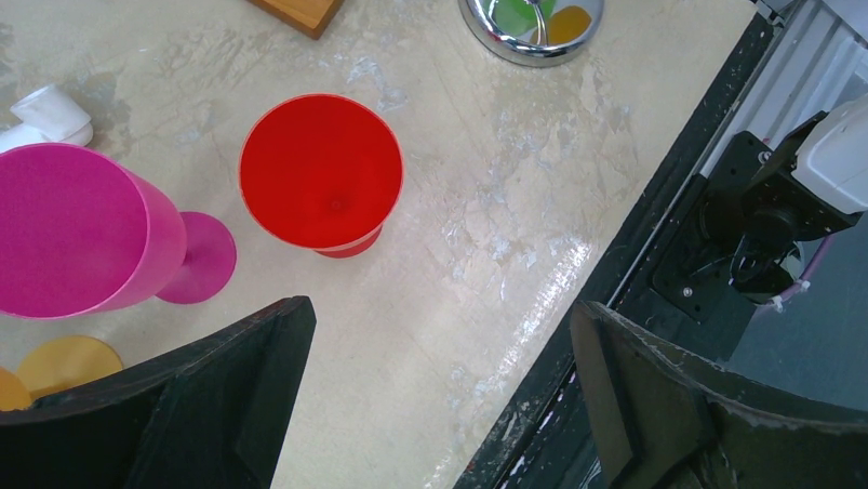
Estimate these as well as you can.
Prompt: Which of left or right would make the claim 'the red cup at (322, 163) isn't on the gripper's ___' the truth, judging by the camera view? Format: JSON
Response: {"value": "right"}

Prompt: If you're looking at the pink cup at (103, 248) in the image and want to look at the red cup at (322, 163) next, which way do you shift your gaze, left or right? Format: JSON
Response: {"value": "right"}

